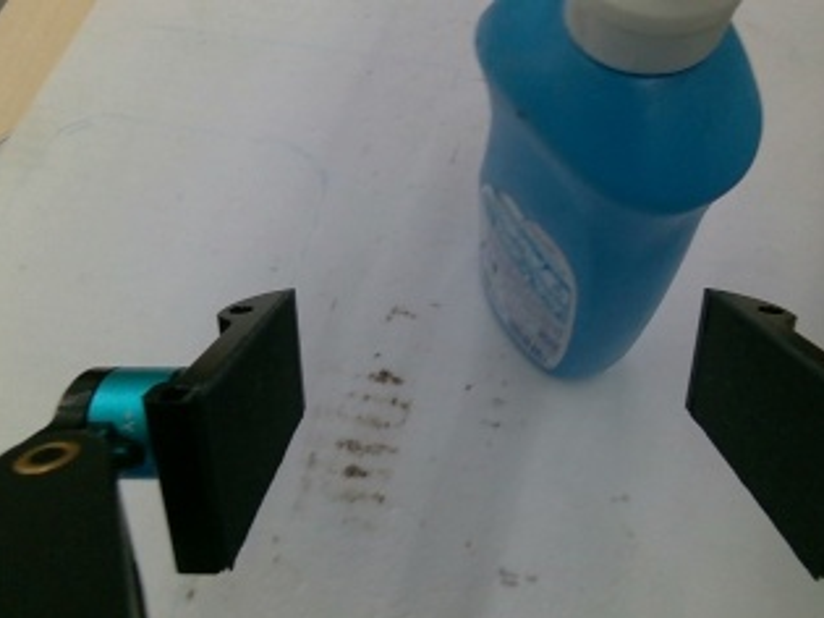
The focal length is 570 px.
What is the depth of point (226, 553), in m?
0.078
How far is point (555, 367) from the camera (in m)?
0.247
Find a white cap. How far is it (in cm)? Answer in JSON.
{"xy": [642, 35], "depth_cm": 11.0}
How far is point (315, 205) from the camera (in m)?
0.309
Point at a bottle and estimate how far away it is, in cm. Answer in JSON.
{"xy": [626, 124], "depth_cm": 12.4}
